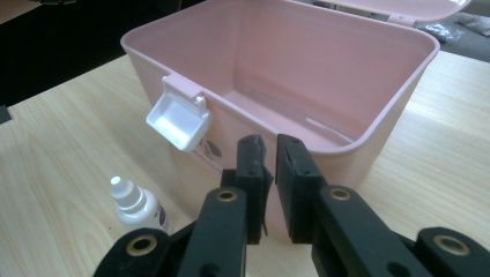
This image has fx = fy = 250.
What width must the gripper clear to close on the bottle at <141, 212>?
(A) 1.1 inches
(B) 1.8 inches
A
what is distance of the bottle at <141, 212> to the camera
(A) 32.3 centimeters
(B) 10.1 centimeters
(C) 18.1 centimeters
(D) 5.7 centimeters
C
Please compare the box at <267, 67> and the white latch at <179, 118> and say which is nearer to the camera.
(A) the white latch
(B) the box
A
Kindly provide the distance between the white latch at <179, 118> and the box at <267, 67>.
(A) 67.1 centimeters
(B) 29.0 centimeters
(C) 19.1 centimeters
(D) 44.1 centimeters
C
